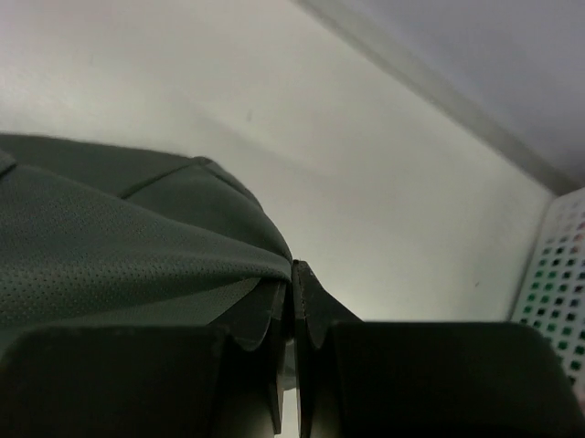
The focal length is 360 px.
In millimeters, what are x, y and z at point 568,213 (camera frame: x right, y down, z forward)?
(232, -3, 296)

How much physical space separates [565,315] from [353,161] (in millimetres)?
187

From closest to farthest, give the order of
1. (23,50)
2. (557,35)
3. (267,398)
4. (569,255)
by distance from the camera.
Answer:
(267,398) → (23,50) → (557,35) → (569,255)

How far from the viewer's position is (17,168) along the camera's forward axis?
0.623ft

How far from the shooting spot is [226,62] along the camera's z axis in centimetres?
24.0

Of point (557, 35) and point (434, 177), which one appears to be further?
point (434, 177)

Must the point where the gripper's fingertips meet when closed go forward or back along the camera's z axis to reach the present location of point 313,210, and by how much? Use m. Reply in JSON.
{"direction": "forward", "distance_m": 0.111}

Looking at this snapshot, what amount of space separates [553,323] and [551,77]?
17.9 centimetres

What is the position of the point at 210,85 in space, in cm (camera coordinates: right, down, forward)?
(-5.2, -8.8, 23.7)

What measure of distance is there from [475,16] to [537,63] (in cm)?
5.8

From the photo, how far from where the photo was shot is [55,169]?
20.3 cm

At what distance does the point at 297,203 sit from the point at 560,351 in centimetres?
20.7

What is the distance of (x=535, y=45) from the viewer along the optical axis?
0.786 ft

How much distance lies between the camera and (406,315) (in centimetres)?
28.5

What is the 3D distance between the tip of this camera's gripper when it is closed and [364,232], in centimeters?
13.7

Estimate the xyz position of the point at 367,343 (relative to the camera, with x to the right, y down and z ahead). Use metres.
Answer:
(0.007, 0.011, 0.032)

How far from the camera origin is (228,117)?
0.789ft

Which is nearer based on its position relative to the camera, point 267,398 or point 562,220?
point 267,398

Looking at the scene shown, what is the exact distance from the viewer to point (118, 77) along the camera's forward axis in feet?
0.718

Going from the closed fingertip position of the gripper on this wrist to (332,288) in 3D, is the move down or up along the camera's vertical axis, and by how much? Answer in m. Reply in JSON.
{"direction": "down", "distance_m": 0.031}

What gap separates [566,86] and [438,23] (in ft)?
0.341

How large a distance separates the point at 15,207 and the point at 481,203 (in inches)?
13.00

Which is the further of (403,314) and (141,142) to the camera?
(403,314)

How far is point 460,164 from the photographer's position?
304mm

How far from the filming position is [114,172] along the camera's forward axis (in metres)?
0.211

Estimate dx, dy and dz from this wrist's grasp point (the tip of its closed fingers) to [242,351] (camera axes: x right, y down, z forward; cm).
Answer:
(-0.5, -0.6, -10.8)

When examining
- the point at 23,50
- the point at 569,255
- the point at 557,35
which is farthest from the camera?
the point at 569,255
